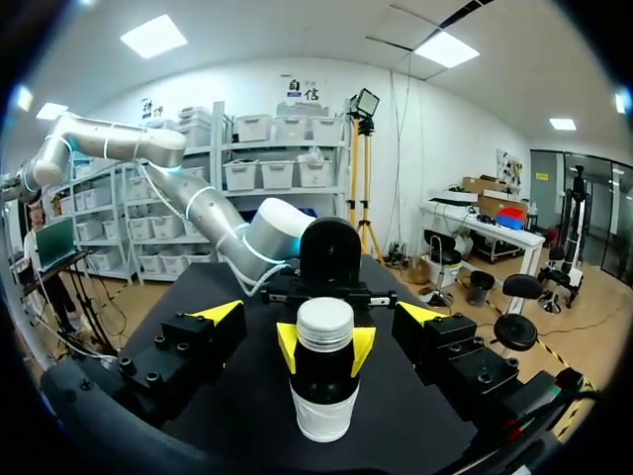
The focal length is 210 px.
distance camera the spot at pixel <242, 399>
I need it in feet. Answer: 0.7 feet
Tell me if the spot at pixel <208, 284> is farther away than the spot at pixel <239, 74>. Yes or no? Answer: no
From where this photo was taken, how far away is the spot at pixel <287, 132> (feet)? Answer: 5.4 feet
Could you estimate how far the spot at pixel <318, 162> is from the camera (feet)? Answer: 5.4 feet
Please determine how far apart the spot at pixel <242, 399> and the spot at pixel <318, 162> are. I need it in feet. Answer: 5.5 feet
